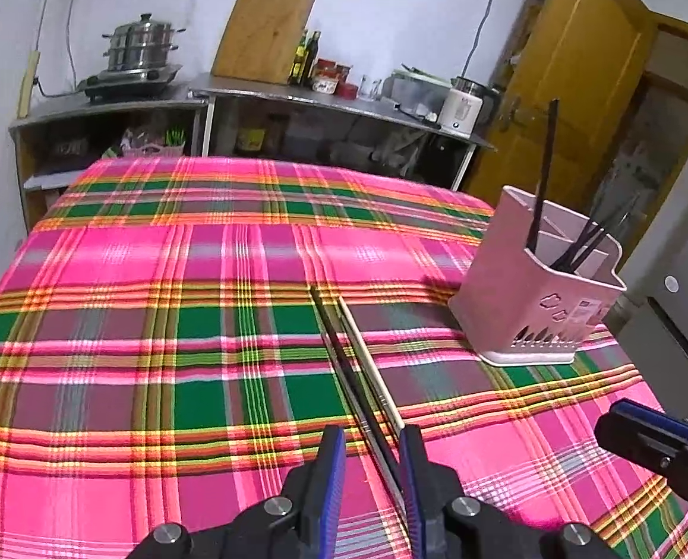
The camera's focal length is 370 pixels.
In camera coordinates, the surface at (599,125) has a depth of 151 cm.
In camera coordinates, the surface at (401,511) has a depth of 19 cm.
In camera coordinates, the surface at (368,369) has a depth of 27 cm.
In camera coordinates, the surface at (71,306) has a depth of 25 cm.
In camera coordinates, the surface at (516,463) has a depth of 23 cm.
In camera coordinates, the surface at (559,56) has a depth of 122 cm.
